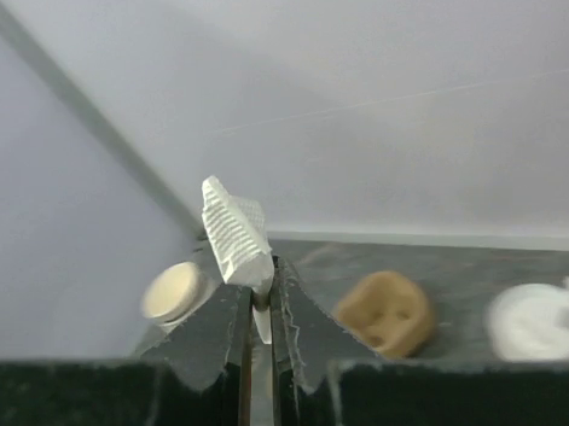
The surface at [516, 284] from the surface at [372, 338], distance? 7.4 inches
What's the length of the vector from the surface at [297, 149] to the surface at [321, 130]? 2.6 inches
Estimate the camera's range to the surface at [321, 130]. 28.7 inches
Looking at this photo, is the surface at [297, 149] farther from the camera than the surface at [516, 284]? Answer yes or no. Yes
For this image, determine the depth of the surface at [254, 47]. 26.4 inches
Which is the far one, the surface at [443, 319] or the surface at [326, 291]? The surface at [326, 291]
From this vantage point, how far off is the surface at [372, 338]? 25.6 inches
